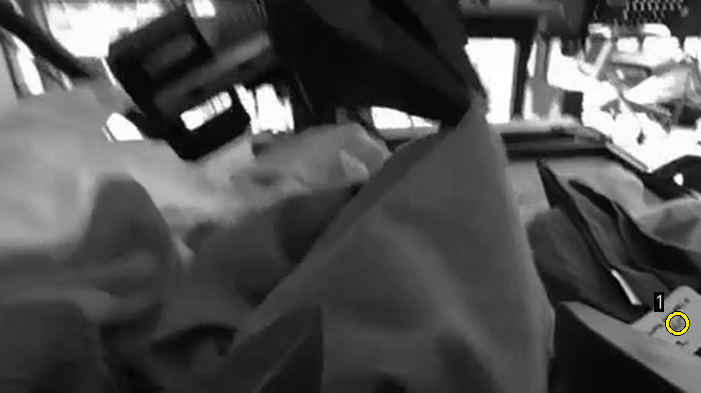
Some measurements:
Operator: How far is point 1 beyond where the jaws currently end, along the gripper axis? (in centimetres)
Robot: 17.3 cm
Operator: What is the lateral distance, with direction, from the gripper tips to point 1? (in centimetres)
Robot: Right by 14.7 cm
